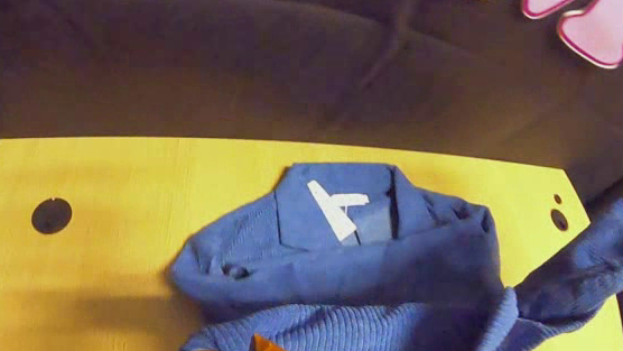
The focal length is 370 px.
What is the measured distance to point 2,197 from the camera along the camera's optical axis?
0.399m

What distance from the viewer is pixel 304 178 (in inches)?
20.95

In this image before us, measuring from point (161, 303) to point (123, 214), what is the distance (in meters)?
0.153

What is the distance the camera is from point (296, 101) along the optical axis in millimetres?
468

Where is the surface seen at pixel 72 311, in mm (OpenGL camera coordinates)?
(-294, -191, -344)

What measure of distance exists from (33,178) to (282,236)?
15.72 inches

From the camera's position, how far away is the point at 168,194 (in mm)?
476

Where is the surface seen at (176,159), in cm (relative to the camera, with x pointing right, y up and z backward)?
(-20.0, 3.0, -50.9)

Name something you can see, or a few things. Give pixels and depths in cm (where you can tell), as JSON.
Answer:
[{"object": "yellow wooden table", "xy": [47, 326], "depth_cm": 32.0}, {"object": "blue buttoned garment", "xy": [350, 292]}]

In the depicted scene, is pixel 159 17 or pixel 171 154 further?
pixel 171 154

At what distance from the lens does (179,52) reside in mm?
355

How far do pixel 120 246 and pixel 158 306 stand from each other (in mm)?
108

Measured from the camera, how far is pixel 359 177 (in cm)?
55.5

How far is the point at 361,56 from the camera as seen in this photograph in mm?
384

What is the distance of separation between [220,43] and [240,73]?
57mm

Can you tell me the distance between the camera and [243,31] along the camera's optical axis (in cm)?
34.3

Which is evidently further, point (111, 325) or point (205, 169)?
point (205, 169)

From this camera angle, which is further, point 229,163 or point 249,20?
point 229,163
